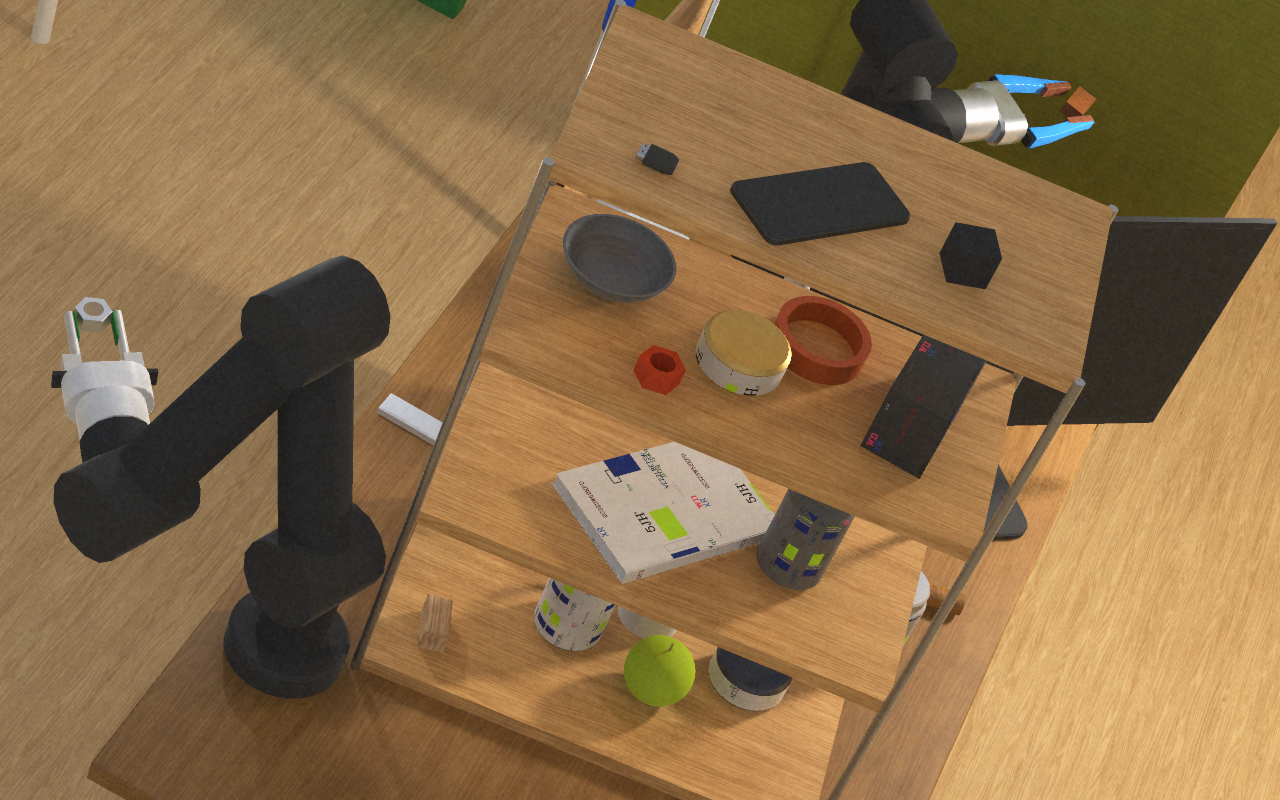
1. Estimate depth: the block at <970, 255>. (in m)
2.48 m
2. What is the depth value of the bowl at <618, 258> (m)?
2.73 m
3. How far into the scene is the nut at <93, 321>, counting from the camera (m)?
2.86 m
